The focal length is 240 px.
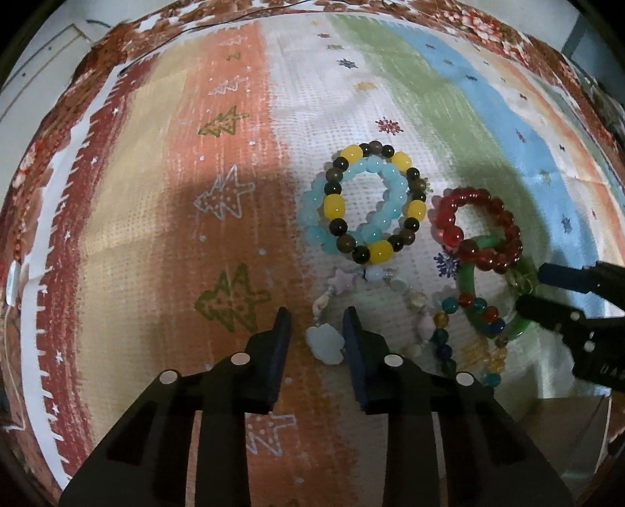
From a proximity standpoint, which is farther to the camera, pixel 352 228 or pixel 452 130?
pixel 452 130

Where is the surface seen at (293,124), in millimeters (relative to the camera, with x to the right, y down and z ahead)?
(-17, -101, 161)

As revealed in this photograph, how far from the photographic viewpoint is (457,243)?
129 mm

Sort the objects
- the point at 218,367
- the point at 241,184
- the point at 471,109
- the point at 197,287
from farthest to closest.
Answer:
the point at 471,109 → the point at 241,184 → the point at 197,287 → the point at 218,367

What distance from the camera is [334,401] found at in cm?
10.3

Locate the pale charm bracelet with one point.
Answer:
(326, 343)

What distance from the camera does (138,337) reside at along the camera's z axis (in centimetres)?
10.8

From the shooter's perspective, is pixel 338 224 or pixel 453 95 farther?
pixel 453 95

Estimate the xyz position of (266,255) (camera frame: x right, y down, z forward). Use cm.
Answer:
(-2.7, -0.1, 12.8)

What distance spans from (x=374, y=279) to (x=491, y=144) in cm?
19.7

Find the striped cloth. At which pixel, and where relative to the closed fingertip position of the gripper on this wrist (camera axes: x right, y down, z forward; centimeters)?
(156, 195), offset (-11.4, -8.0, 1.0)

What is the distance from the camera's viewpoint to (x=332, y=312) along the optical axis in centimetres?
12.0

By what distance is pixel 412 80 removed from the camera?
198 millimetres

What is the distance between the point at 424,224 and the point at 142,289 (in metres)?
0.180

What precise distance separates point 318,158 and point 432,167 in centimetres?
8.6

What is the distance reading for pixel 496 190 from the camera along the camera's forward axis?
0.506ft

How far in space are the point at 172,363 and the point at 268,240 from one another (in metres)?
0.090

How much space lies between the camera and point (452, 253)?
0.441 ft

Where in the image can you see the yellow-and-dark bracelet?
(371, 202)

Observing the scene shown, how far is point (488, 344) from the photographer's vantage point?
115 mm
